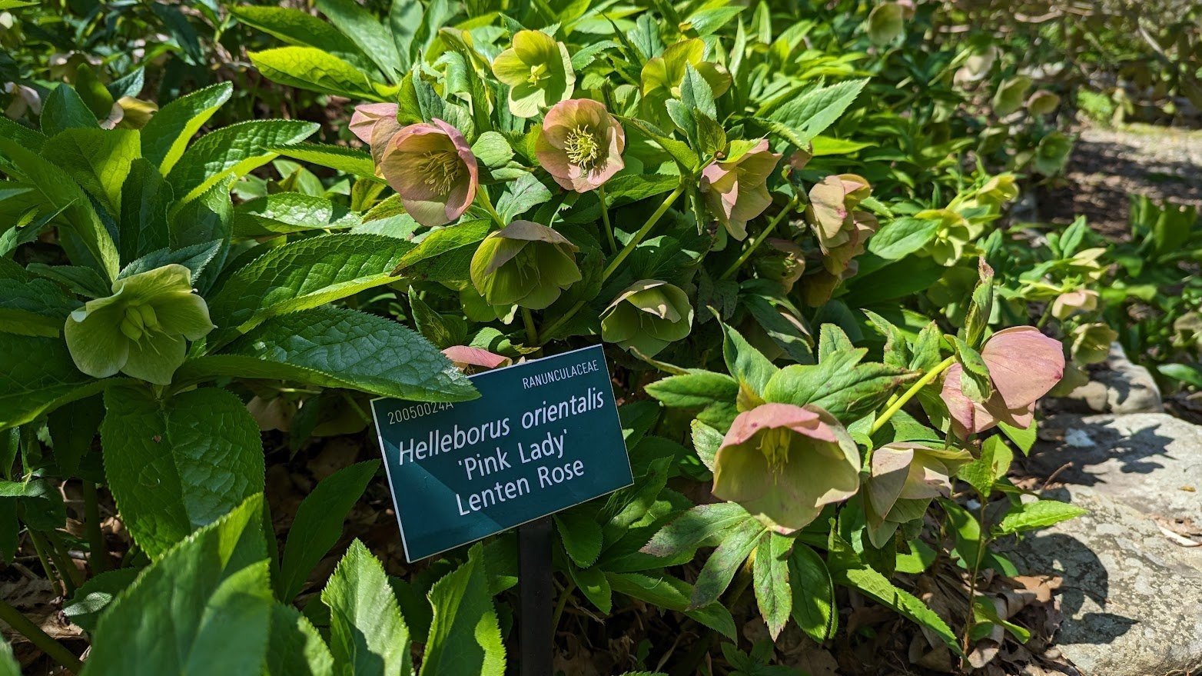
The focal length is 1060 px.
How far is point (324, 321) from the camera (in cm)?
48.5
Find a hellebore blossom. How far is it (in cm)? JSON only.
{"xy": [786, 464], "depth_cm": 45.6}
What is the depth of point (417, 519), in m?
0.479
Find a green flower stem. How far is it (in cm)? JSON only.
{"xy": [614, 262], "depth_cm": 56.4}
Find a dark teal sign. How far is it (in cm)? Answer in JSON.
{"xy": [501, 451], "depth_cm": 50.7}
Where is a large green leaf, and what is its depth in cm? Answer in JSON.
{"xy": [339, 356], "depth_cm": 47.1}
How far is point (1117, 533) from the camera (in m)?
0.784
